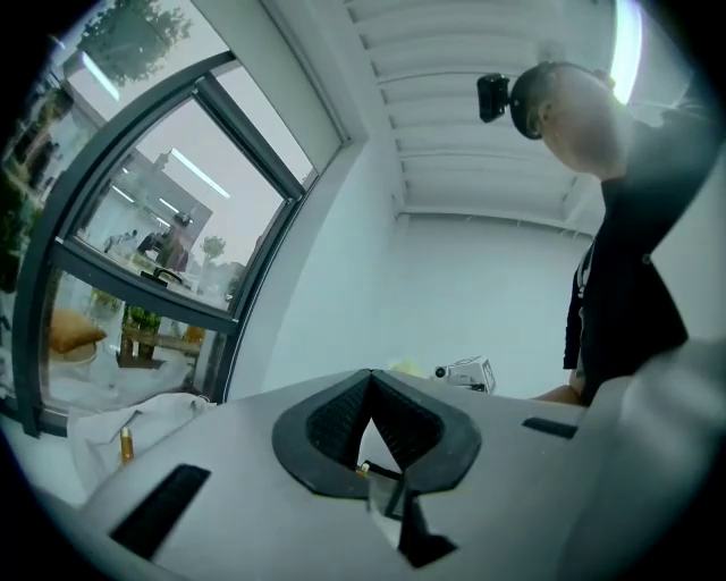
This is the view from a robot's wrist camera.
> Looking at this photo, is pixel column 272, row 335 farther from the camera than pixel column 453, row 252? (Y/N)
N
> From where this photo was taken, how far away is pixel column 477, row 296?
55.2 inches or so.
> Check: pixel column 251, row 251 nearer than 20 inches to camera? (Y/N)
N
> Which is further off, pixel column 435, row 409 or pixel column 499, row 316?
I think pixel column 499, row 316.
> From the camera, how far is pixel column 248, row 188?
Looks like 27.0 inches.
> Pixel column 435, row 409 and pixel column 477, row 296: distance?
About 65.5 inches.
